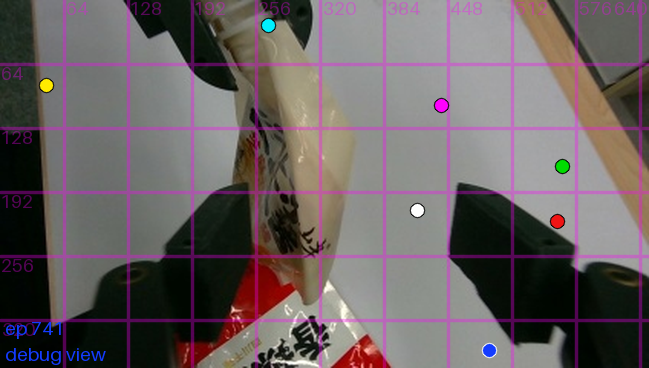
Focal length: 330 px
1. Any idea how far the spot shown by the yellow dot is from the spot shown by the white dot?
Around 318 mm.
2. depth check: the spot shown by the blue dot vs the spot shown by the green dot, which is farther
The spot shown by the green dot.
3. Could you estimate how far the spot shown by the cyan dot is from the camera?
Around 77 mm.
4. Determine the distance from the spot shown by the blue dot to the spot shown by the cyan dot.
Around 283 mm.
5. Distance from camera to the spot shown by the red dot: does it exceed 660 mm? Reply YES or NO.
NO.
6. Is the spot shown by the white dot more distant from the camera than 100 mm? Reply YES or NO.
YES.
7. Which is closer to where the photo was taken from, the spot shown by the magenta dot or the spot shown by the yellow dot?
The spot shown by the yellow dot.
